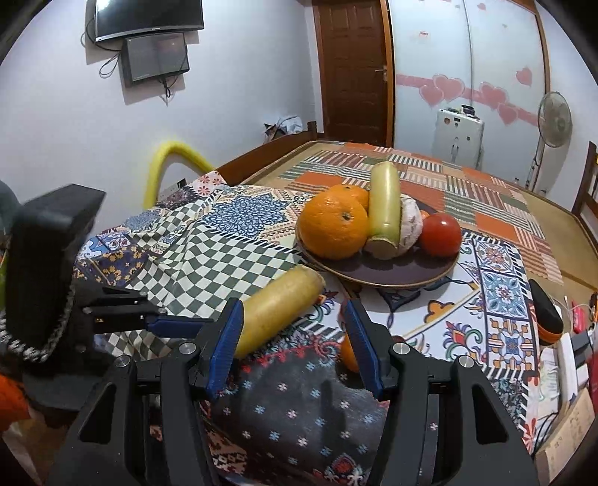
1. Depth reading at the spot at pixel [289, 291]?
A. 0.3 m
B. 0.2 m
B
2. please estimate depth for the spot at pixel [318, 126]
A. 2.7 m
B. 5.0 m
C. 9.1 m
A
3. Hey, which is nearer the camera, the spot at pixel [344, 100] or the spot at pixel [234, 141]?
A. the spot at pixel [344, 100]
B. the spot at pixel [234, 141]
B
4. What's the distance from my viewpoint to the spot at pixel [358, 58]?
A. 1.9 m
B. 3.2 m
A
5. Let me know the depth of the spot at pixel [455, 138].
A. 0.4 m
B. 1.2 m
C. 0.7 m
B
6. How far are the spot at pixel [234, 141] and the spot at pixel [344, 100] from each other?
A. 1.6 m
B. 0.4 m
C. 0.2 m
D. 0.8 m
A
